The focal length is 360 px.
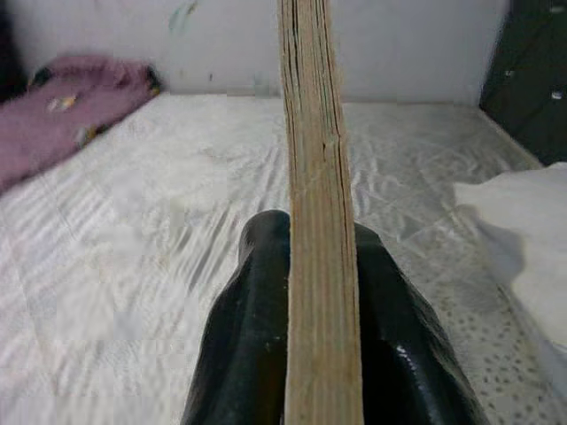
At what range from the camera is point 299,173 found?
69 mm

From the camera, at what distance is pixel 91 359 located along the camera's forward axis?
481mm

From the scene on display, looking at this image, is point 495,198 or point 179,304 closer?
point 179,304

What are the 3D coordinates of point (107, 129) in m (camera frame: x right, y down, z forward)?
(-0.570, -0.261, 1.160)

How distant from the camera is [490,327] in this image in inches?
20.99

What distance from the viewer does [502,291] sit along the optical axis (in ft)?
1.934

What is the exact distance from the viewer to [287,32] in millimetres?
82

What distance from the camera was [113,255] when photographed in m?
0.654

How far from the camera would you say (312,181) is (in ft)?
0.224

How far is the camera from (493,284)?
1.989 feet

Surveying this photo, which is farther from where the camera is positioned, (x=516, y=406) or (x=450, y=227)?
(x=450, y=227)

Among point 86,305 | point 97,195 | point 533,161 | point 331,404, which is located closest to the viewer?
point 331,404

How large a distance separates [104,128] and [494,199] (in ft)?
3.637

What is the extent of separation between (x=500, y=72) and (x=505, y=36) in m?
0.114

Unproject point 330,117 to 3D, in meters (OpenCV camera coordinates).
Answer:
(0.009, -0.019, 0.073)

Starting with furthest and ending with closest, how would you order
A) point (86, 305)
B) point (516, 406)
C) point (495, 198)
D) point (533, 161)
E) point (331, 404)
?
point (533, 161) > point (495, 198) > point (86, 305) > point (516, 406) > point (331, 404)

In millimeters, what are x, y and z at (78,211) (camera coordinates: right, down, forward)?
(-444, 2, 775)

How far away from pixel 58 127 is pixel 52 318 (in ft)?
2.550

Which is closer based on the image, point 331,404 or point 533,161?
point 331,404

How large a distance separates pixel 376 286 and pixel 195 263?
0.600 meters

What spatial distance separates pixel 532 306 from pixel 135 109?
130.8 centimetres

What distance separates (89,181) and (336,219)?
952 millimetres

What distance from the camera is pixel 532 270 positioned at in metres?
0.495
